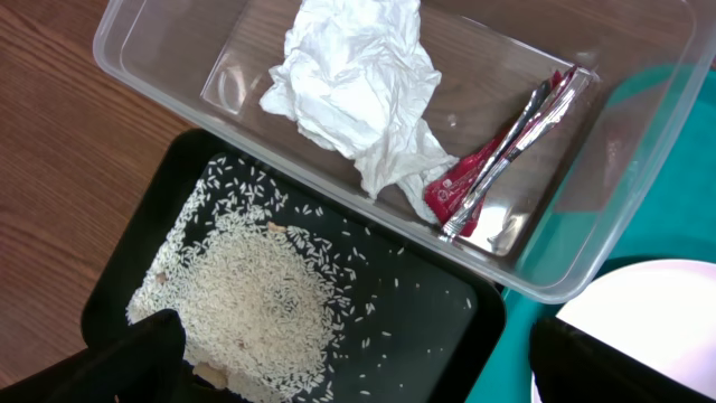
Figure out whether the black tray seen at (423, 314) lies left or right of the hand.
right
Left or right: which way must the jaws travel to line up with the teal tray seen at (669, 230)?
right
Along the line the hand is pointing, how far ahead of the fingertips does the white tissue lie? Give it in millimetres.
210 millimetres
